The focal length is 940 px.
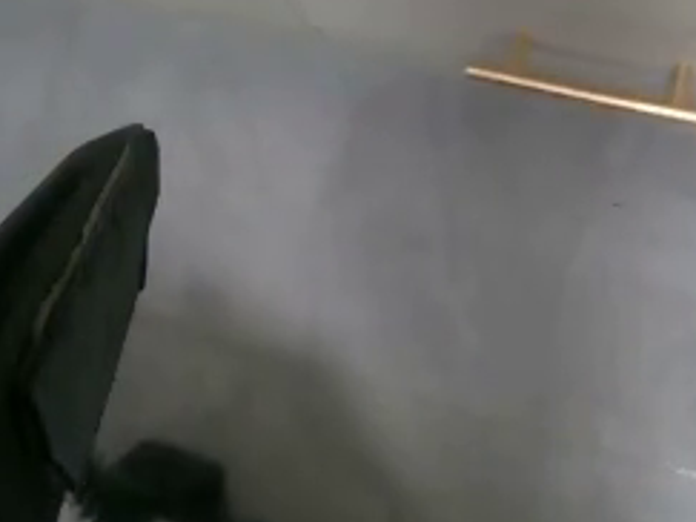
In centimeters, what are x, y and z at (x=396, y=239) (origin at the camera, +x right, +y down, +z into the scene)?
(4.0, -1.8, 74.0)

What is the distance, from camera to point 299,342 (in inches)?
29.47

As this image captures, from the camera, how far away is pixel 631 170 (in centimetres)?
70.4

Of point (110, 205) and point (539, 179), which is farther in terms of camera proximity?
point (539, 179)

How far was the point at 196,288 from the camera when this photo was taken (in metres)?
0.777

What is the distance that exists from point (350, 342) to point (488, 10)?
0.324 meters

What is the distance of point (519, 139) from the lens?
72.8 cm

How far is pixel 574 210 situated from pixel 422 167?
12.4 centimetres

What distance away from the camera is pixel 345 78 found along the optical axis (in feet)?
2.532

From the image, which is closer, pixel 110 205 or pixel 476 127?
pixel 110 205

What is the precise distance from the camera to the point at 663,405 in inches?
26.68

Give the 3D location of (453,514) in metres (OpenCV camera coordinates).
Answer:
(0.081, 0.187, 0.717)

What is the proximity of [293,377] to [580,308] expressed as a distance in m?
0.226

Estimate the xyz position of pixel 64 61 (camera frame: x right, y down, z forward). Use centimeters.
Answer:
(-24.6, -17.7, 84.3)

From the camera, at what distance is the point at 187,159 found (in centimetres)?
79.6

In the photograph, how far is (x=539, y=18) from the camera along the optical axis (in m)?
0.479

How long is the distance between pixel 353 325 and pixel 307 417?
0.078 m

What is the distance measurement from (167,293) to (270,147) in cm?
14.4

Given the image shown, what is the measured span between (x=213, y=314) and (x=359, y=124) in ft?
0.624

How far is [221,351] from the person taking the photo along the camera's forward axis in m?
0.763
